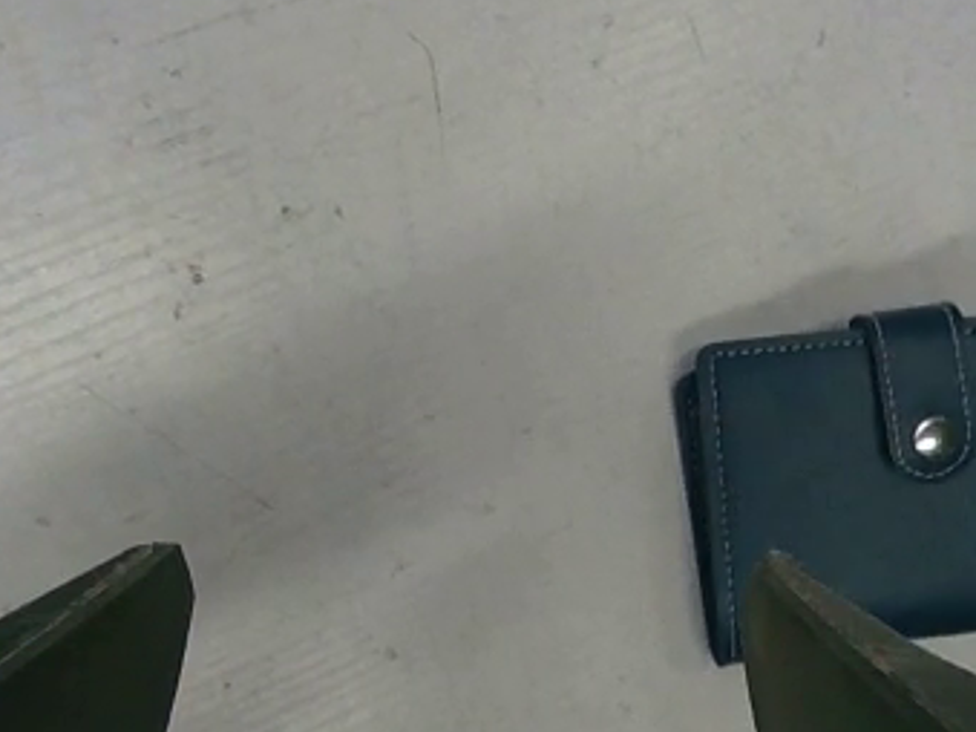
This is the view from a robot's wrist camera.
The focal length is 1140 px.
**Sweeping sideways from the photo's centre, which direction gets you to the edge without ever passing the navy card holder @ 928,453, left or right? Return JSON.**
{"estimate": "left"}

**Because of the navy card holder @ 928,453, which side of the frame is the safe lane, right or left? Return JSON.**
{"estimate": "left"}

